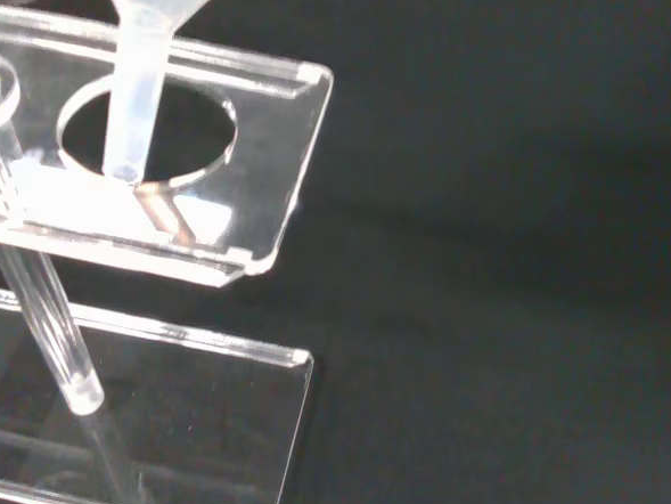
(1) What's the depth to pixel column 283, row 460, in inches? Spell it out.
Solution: thirteen inches
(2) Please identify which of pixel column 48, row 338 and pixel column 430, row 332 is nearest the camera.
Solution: pixel column 48, row 338
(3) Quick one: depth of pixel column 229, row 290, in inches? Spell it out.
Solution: fifteen inches
